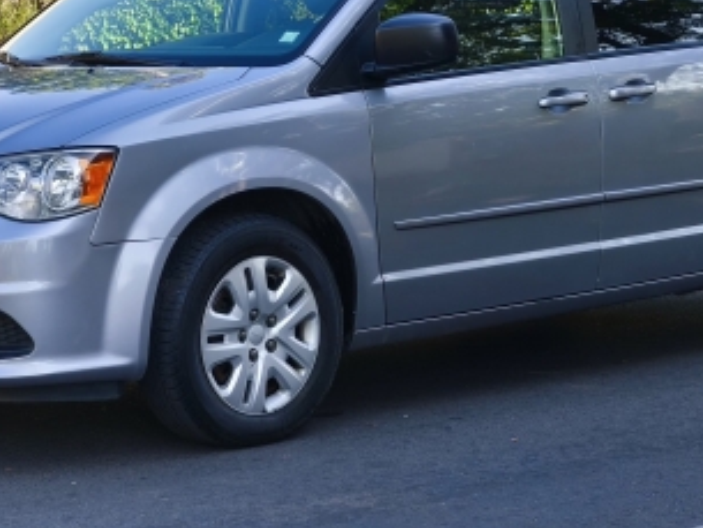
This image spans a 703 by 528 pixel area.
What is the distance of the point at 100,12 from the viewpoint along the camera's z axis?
8.11 meters

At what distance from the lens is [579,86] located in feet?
25.8

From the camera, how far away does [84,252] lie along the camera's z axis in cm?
659

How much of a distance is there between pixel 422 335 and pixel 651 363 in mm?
1420

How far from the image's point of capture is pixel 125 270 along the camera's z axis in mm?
6648

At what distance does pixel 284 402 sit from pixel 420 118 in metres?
1.07

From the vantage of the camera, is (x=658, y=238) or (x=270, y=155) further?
(x=658, y=238)

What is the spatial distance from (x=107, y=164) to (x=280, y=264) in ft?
2.32

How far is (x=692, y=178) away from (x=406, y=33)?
5.41ft

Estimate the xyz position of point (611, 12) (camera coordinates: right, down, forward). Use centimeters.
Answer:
(97, -93, 815)

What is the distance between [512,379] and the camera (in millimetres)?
8281

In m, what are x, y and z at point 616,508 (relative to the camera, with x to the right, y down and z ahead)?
(0.74, 0.68, 6.21)

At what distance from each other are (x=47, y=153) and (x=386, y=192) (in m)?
1.22

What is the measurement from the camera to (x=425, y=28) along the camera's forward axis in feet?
23.5

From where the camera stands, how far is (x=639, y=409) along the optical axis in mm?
7660

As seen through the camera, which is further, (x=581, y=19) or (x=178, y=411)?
(x=581, y=19)

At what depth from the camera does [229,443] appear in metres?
6.96

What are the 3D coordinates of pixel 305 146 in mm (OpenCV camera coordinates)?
(-148, -377, 7058)

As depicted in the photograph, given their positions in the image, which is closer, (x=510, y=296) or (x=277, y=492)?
(x=277, y=492)

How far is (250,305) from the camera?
22.8 feet

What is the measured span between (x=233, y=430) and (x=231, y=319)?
34cm
